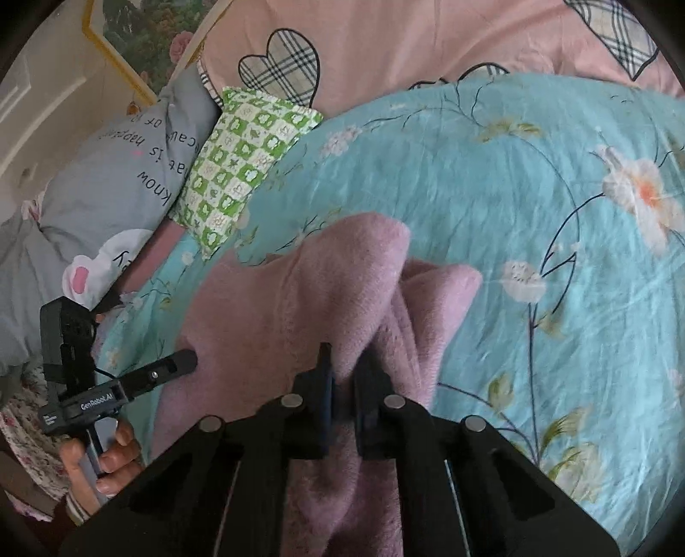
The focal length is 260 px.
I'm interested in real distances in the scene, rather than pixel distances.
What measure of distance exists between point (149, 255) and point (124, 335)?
0.615 feet

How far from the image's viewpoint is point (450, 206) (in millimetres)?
198

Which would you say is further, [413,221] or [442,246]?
[413,221]

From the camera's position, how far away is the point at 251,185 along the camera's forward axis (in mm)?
439

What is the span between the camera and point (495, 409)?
0.378 ft

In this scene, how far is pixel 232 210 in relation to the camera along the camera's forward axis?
0.443 meters

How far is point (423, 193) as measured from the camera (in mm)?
220

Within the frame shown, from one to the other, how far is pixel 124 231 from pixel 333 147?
1.377 ft

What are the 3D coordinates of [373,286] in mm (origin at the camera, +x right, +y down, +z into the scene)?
(16, 1, 124)

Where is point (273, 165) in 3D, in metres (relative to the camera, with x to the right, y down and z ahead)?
(-0.122, -0.221, 0.441)

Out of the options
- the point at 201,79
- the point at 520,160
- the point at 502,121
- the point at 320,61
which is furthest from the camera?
the point at 201,79

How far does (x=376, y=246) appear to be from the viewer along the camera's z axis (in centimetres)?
13.5

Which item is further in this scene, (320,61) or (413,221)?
(320,61)

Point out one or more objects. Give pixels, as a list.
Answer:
- grey printed pillow (116, 172)
- pink knit garment (274, 309)

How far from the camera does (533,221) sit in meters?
0.149

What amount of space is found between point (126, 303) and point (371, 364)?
617mm

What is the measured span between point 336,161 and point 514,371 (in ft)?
1.031

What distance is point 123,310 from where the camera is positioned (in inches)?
17.05
